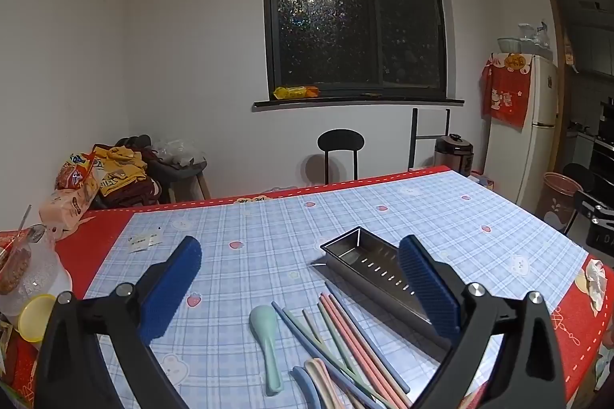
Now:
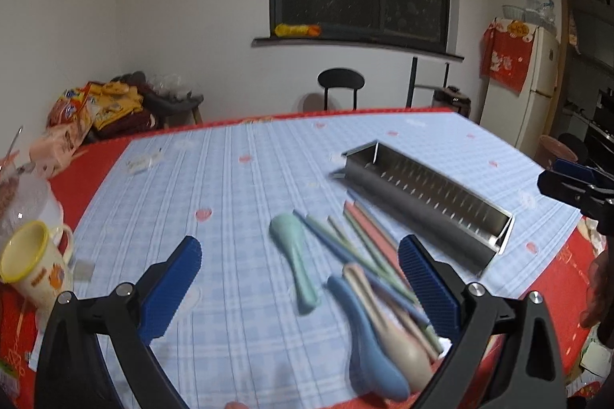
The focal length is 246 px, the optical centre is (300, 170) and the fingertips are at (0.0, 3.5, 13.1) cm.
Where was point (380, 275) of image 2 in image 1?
[341, 369]
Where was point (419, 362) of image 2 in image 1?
out of view
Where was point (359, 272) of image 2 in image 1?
[320, 366]
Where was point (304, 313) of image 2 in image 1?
[270, 395]
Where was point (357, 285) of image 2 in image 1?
[316, 376]
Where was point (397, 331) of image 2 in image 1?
out of view
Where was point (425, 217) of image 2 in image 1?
[398, 308]
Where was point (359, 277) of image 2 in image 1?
[319, 369]
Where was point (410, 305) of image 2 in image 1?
[363, 395]
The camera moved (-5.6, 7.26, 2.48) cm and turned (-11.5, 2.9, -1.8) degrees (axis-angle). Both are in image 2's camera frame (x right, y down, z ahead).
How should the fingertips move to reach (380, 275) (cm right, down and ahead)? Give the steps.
In image 1: (341, 369)
Lens distortion: large, but it mostly cancels out here
With the camera's turn undone = (341, 369) rotated by (11.5, -2.9, 1.8) degrees = (319, 298)
Parallax in x = 319 − 380 = -61 px
Pixels from centre = 319 − 300 = 19 px
Depth = (focal length × move right − pixels from centre × move ahead) ÷ parallax = (246 × (-5.6) − 19 × 2.48) ÷ (-61) = (-1377.6 − 47.12) ÷ (-61) = -1424.72 ÷ (-61) = 23.4 cm
Right of the camera ≈ 8.5 cm
Down from the camera ≈ 11.2 cm
Offset = (right, down, depth) − fingertips = (8.5, 11.2, 23.4) − (0.0, 3.5, 13.1) = (8.5, 7.7, 10.3) cm
Is that point where the fingertips would close? no
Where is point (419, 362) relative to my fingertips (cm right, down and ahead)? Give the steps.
In image 1: out of view, so can't triangulate
Depth by eye ≈ 14.7 cm
Right of the camera ≈ 10.5 cm
Down from the camera ≈ 17.0 cm
Offset = (right, down, depth) − fingertips = (10.5, 17.0, 14.7) − (0.0, 3.5, 13.1) = (10.5, 13.5, 1.6) cm
Is that point where the fingertips would close? no
